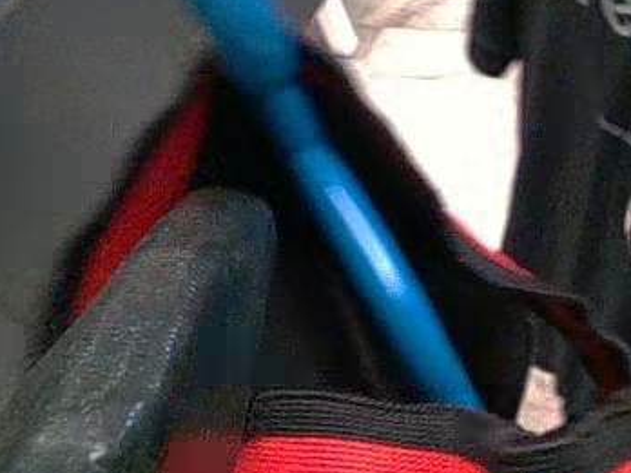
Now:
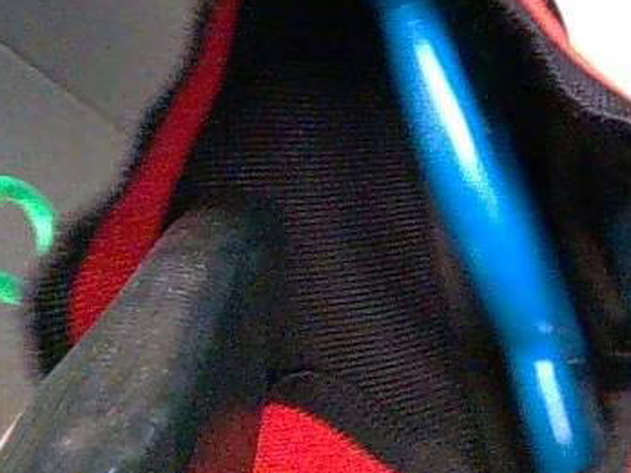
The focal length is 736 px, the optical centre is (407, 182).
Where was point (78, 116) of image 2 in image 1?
out of view
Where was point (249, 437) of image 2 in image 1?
on the gripper
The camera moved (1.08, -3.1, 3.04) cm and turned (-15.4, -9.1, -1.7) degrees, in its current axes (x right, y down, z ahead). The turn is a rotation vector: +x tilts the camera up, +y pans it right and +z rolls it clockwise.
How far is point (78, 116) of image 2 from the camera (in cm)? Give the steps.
Same point in image 1: out of view, so can't triangulate
Depth ~ 69.5 cm
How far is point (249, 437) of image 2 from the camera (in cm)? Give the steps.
Same point in image 1: it moves with the camera, so can't triangulate
Depth ~ 7.8 cm
